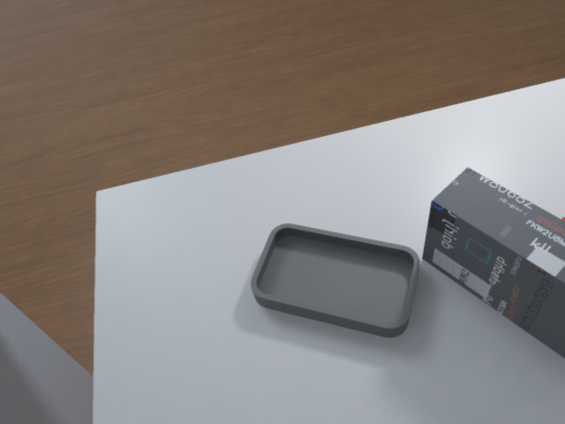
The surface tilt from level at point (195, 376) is 0°.
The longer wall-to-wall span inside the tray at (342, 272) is 16.0cm.
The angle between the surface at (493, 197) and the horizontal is 0°.
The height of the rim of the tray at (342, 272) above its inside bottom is 1.6cm.
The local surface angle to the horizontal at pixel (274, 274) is 0°.
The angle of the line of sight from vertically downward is 38°.
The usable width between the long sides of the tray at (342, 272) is 8.9cm.
